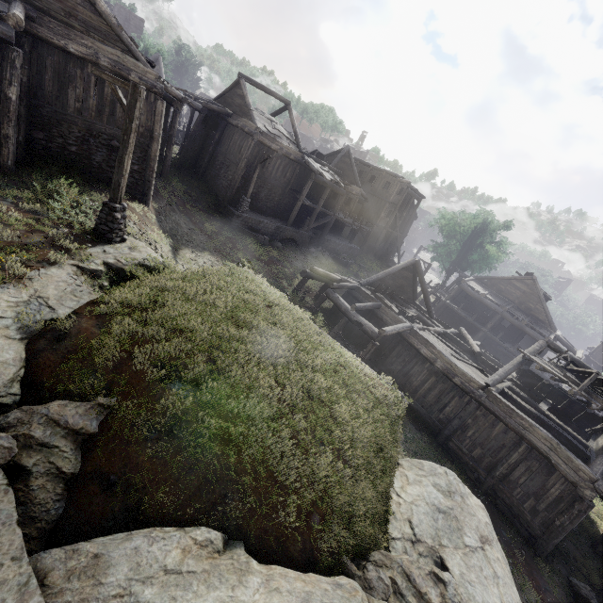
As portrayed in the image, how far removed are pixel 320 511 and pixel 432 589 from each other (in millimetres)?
2914

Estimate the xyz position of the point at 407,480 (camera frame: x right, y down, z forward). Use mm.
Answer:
(3697, 6260, 10516)

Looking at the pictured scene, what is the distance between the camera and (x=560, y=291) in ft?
253

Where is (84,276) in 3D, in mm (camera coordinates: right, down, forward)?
(-6078, -699, 8438)

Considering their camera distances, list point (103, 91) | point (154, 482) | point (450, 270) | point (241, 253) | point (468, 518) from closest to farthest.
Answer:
point (154, 482)
point (468, 518)
point (103, 91)
point (241, 253)
point (450, 270)

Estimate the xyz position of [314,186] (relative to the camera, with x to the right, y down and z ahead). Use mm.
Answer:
(1212, -10994, 28719)

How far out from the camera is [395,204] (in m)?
36.9

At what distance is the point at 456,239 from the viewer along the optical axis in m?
41.5

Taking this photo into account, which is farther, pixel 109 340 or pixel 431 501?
pixel 431 501

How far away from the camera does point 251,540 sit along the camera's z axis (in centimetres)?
516

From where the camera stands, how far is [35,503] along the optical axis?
182 inches

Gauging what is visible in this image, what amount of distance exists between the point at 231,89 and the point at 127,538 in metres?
29.7

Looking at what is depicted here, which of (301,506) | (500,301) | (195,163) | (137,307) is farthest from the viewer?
(500,301)

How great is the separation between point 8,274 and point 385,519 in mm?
11509

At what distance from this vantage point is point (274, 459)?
6.06 m

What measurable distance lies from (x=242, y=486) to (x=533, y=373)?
2027 centimetres

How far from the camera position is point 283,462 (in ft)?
19.8

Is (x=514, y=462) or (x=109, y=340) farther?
(x=514, y=462)

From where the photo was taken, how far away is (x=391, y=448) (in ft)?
29.4

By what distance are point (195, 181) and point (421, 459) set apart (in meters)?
25.7

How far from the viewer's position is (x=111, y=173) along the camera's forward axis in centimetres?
1452

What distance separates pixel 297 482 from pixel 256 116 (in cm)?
2509

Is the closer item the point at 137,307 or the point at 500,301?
the point at 137,307
